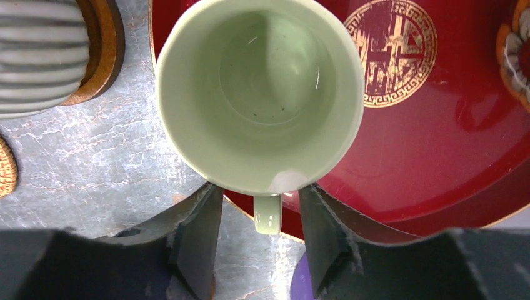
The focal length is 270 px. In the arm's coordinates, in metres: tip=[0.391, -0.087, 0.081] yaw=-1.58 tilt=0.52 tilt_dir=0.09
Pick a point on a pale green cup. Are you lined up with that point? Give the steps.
Pale green cup: at (260, 75)
Going straight down, the gripper lands at: (260, 181)
Offset right in the image: about -0.002 m
Offset up in the image: about 0.055 m
Image right, in the arm's axes = (cos(yaw), sin(yaw)) = (cos(-1.58), sin(-1.58)) = (-0.009, -1.000)
Image up, in the arm's axes = (-sin(yaw), cos(yaw)) = (1.000, -0.009)
Move = offset right * image right + offset up * image up = -0.002 * (-0.009, -1.000) + 0.055 * (1.000, -0.009) = (0.055, 0.002) m
Goal = tip + move = (0.391, -0.087) + (0.055, 0.002) = (0.446, -0.085) m
Distance to move = sqrt(0.055^2 + 0.002^2) = 0.055 m
Lined up (within 0.02 m)? 0.055 >= 0.02, so no
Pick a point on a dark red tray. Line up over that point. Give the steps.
Dark red tray: at (431, 173)
Going straight down, the gripper lands at: (260, 181)
Offset right in the image: about 0.131 m
Offset up in the image: about -0.025 m (measured in the arm's xy plane; from this camera angle, the point appears above the landing spot)
Image right, in the arm's axes = (cos(yaw), sin(yaw)) = (cos(-1.58), sin(-1.58)) = (-0.009, -1.000)
Image up, in the arm's axes = (-sin(yaw), cos(yaw)) = (1.000, -0.009)
Move = offset right * image right + offset up * image up = 0.131 * (-0.009, -1.000) + (-0.025) * (1.000, -0.009) = (-0.026, -0.131) m
Goal = tip + move = (0.391, -0.087) + (-0.026, -0.131) = (0.365, -0.218) m
Distance to move = sqrt((-0.026)^2 + (-0.131)^2) = 0.134 m
Lined up to begin with (within 0.02 m)? 0.134 >= 0.02, so no
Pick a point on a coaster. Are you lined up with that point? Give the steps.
Coaster: at (102, 17)
Going straight down, the gripper lands at: (260, 181)
Offset right in the image: about -0.109 m
Offset up in the image: about 0.088 m
Image right, in the arm's axes = (cos(yaw), sin(yaw)) = (cos(-1.58), sin(-1.58)) = (-0.009, -1.000)
Image up, in the arm's axes = (-sin(yaw), cos(yaw)) = (1.000, -0.009)
Move = offset right * image right + offset up * image up = -0.109 * (-0.009, -1.000) + 0.088 * (1.000, -0.009) = (0.089, 0.108) m
Goal = tip + move = (0.391, -0.087) + (0.089, 0.108) = (0.480, 0.021) m
Distance to move = sqrt(0.089^2 + 0.108^2) = 0.140 m
Lined up (within 0.02 m)? 0.140 >= 0.02, so no
